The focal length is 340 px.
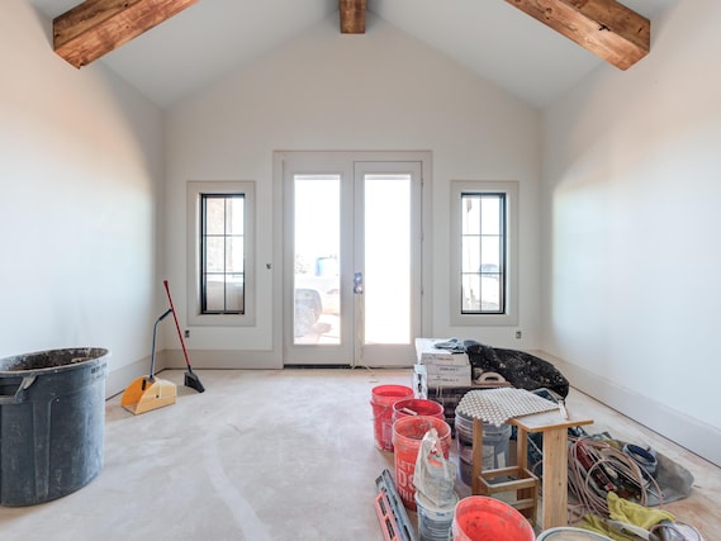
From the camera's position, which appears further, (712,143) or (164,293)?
(164,293)

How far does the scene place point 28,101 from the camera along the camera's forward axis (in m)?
2.27

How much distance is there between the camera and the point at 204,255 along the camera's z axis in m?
3.95

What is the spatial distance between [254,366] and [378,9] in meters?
4.25

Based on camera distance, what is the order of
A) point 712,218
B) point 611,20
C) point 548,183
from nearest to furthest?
point 712,218
point 611,20
point 548,183

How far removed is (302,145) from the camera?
12.7ft

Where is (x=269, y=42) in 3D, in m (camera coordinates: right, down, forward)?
(-1.02, -2.53, 3.72)

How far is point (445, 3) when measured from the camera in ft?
10.6

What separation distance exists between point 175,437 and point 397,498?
1.64 metres

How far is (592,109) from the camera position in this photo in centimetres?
314

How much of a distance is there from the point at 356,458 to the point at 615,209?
9.33 feet

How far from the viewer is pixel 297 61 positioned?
152 inches

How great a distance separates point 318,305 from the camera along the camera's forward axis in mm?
3955

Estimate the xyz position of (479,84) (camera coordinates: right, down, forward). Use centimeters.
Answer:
(136, -213, 389)

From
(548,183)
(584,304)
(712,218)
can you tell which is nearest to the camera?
(712,218)

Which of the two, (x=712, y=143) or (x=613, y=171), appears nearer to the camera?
(x=712, y=143)

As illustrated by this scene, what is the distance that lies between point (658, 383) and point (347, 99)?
3.86 meters

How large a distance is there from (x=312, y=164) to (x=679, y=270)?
11.0 feet

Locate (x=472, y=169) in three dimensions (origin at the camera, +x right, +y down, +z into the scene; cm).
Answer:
(129, -118, 394)

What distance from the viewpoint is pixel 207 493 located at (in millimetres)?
1785

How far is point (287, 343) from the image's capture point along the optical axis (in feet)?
12.8

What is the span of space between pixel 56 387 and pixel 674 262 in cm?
383

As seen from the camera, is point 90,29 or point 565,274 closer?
point 90,29
